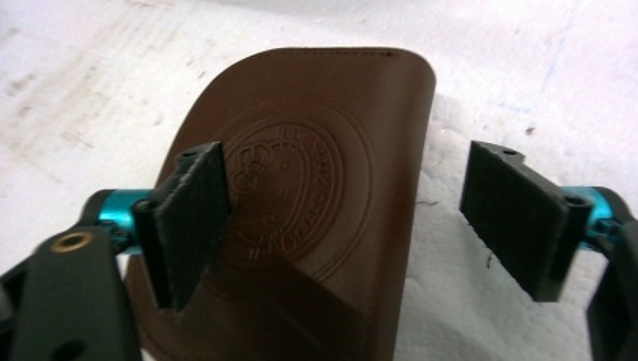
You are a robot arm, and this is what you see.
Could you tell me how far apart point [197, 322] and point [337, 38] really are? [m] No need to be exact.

It comes to 0.13 metres.

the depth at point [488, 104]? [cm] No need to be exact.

Its depth is about 12 centimetres.

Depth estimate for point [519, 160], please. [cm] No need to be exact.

8 centimetres.

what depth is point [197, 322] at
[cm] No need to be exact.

Roughly 10 centimetres from the viewpoint.

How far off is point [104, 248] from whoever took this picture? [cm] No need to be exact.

The depth is 6 centimetres.

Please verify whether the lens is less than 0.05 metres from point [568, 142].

No.

